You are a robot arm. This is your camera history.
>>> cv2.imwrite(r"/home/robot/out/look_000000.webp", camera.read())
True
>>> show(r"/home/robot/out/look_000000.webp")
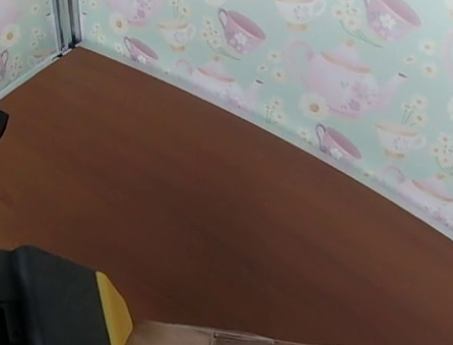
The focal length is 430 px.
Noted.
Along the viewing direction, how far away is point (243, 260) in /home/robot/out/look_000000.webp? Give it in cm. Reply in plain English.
Estimated at 40.9 cm.
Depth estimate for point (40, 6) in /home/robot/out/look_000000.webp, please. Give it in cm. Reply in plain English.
The depth is 59.8 cm.
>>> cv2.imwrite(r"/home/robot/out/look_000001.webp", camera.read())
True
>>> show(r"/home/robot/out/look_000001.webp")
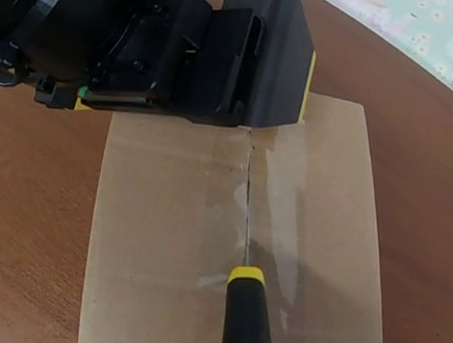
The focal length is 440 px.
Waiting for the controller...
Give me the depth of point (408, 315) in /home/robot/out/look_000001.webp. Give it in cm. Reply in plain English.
36.3 cm.
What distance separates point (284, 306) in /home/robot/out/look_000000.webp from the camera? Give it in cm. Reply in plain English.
38.2 cm or so.
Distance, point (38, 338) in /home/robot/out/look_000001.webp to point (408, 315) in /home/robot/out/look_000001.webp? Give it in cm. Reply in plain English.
Straight line: 31.7 cm.
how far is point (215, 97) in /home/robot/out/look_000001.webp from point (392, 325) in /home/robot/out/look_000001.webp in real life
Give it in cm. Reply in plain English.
Around 30.3 cm.
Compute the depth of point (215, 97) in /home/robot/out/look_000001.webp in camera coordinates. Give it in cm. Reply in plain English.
It's 15.0 cm away.
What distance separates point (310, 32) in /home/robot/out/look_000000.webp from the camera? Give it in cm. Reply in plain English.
Estimated at 46.5 cm.
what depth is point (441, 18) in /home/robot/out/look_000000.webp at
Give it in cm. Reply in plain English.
It's 36.6 cm away.
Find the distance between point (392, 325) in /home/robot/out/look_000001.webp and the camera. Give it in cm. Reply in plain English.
That's 35.6 cm.
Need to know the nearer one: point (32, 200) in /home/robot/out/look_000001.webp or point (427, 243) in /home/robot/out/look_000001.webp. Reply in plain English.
It's point (32, 200) in /home/robot/out/look_000001.webp.
